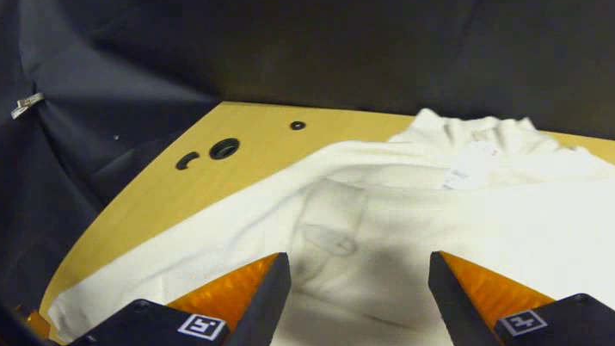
the depth at point <434, 37>? Answer in a sentence.
=> I'd say 9.5 in.
the depth at point <470, 195>? Answer in a sentence.
=> I'd say 8.7 in.
the depth at point <465, 268>? Answer in a sentence.
=> I'd say 4.4 in.
the depth at point <367, 10>? Answer in a sentence.
=> I'd say 9.6 in.
the depth at point <162, 312>? Answer in a sentence.
=> I'd say 3.2 in.
the depth at point <242, 170>? Answer in a sentence.
=> I'd say 15.2 in.
So how far away from us is point <282, 149> in this picture? Tell me briefly.
=> 15.6 in.
